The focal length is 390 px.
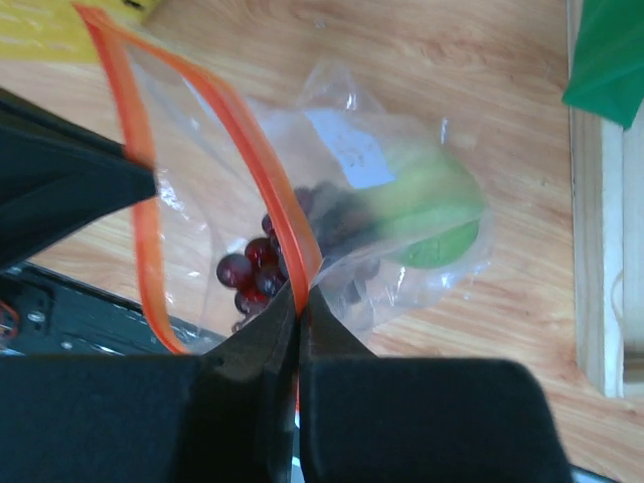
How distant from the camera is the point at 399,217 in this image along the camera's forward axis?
0.347 m

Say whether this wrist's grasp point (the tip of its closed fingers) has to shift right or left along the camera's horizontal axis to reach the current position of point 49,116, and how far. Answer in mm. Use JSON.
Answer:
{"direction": "left", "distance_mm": 98}

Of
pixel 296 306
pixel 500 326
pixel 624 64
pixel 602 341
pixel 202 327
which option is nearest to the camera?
pixel 296 306

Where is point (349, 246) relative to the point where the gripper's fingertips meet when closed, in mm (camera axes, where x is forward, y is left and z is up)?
(172, -31, 14)

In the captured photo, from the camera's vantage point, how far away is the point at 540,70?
350mm

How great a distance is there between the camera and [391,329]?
1.418 ft

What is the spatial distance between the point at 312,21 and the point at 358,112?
0.094 metres

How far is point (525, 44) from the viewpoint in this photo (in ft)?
1.138

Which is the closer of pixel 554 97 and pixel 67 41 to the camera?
pixel 67 41

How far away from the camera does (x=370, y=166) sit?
0.363 metres

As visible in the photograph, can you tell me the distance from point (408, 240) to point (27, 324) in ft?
1.591

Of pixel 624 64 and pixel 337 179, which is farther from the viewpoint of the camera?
pixel 337 179

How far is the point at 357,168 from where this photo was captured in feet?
1.184

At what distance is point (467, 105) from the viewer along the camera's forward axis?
0.366m

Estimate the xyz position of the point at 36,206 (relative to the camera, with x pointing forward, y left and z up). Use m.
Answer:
(0.152, 0.111, 0.013)

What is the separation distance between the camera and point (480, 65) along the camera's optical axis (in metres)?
0.356

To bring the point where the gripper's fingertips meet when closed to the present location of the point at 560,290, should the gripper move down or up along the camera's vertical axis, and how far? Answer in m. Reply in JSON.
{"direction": "down", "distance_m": 0.033}

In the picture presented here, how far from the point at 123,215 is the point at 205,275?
116 millimetres

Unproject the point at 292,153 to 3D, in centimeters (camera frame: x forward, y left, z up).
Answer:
(36.7, 2.5, 8.0)

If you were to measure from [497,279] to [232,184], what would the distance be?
0.294 m

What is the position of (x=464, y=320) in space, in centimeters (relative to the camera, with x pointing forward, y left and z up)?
(41.8, -15.6, -8.7)

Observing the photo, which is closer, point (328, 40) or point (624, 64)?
point (624, 64)

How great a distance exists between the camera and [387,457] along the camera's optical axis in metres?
0.029

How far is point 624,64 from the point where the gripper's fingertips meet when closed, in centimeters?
20.0

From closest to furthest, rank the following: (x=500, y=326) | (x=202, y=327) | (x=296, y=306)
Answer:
(x=296, y=306)
(x=500, y=326)
(x=202, y=327)

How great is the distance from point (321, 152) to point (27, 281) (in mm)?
406

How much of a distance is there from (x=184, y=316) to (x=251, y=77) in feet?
0.919
